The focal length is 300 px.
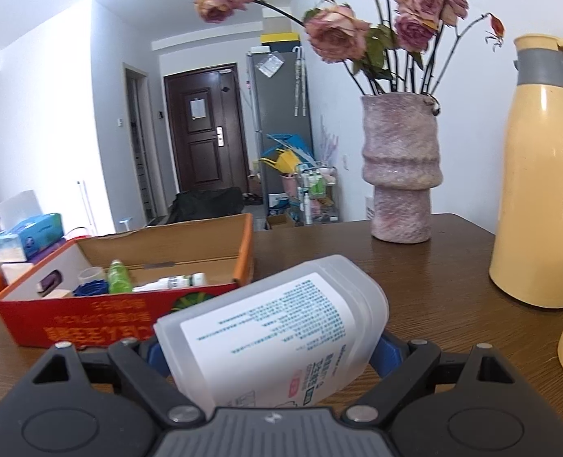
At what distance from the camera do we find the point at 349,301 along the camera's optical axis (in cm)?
10.1

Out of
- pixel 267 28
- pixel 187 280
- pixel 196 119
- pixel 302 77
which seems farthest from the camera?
pixel 196 119

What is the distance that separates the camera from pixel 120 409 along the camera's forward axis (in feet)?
0.16

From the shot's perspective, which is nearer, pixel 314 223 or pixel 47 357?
pixel 47 357

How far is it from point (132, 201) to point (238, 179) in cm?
199.3

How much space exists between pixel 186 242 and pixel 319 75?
2.22 metres

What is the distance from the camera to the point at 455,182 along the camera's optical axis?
69.8cm

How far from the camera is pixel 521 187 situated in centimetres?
25.6

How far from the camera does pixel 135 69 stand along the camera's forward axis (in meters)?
3.20

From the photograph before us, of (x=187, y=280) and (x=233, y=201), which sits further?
(x=233, y=201)

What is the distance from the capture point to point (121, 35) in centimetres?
269.6

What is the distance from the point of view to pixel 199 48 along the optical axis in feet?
13.25

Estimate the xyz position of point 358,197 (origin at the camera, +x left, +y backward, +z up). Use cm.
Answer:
(-42.8, -166.0, 17.5)

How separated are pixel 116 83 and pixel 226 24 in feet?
6.46

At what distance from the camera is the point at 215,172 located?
4.72 m

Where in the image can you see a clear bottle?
(274,334)

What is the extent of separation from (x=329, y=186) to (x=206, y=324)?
6.658 feet

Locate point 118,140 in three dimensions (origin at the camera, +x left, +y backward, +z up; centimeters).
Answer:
(172.4, -282.4, 97.3)
